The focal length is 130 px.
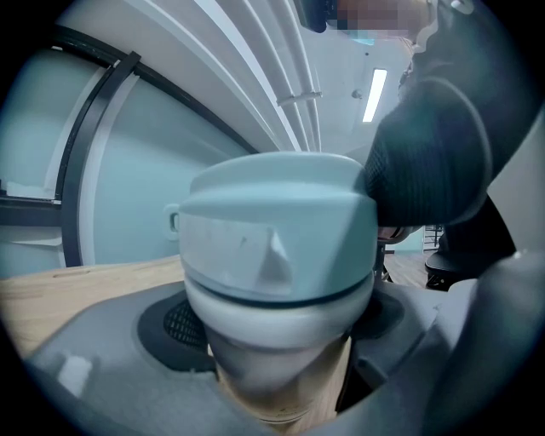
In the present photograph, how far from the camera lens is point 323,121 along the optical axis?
2.49 meters

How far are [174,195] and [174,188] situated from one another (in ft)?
0.15

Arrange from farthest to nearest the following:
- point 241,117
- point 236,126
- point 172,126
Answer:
point 236,126, point 241,117, point 172,126

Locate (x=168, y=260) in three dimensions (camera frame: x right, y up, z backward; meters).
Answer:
(-0.384, -0.155, -0.369)

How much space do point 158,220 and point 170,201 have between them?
0.486 feet

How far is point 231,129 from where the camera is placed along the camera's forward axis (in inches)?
43.36

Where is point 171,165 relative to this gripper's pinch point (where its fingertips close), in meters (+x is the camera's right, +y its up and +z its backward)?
(-0.691, 0.393, -0.568)

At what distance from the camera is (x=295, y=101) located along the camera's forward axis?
93.2cm

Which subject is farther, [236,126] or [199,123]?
[236,126]

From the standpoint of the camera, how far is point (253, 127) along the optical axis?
1.11 metres

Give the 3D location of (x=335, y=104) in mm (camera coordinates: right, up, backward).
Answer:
(1191, 2258, -1939)

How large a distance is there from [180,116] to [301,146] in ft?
5.31

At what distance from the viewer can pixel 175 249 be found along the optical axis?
722 millimetres

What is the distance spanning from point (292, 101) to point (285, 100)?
65mm

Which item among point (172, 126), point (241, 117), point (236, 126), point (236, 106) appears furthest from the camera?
point (236, 126)

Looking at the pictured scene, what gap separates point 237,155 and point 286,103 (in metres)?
0.74

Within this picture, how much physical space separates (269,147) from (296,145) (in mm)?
599

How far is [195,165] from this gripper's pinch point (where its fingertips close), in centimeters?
106.8

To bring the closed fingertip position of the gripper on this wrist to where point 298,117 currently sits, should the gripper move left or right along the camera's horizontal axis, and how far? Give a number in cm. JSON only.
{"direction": "right", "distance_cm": 24.4}

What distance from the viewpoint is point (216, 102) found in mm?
750

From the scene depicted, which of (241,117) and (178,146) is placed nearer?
(178,146)

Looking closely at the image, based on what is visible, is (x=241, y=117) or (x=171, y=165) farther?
(x=241, y=117)

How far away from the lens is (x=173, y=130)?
64.0 cm

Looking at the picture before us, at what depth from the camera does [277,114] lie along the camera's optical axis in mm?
1176

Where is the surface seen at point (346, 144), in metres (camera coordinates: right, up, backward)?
(1.851, 1.909, -2.859)

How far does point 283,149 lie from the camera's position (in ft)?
5.81
